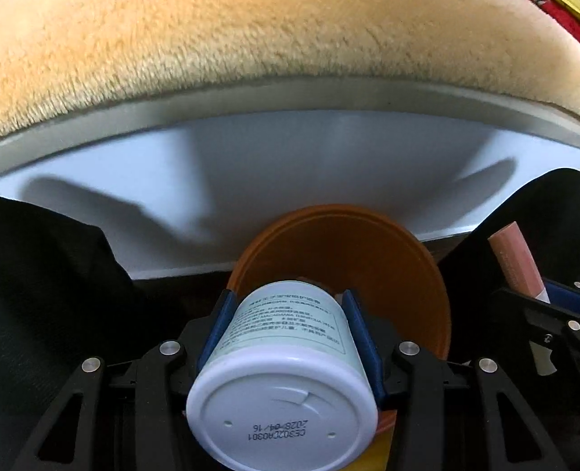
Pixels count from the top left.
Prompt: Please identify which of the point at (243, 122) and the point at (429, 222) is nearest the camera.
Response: the point at (243, 122)

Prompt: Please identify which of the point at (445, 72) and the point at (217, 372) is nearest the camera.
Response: the point at (217, 372)

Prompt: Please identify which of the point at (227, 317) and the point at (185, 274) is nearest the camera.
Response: the point at (227, 317)

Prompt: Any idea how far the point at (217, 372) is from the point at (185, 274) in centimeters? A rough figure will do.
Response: about 37 centimetres

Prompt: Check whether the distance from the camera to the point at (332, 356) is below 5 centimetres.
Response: no

